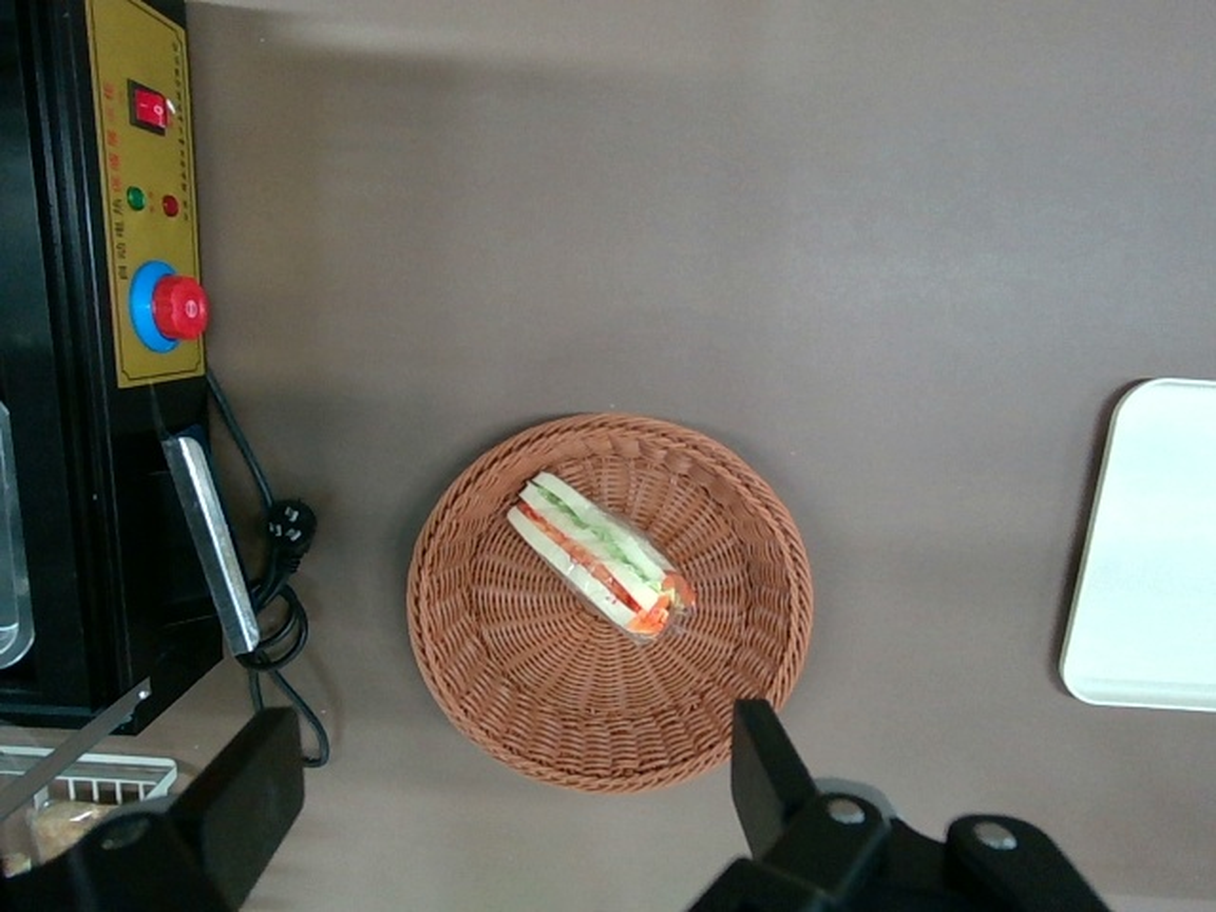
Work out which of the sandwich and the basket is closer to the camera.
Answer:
the sandwich
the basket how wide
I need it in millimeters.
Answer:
291 mm
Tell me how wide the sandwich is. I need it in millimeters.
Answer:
53 mm
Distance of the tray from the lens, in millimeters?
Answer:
569 mm
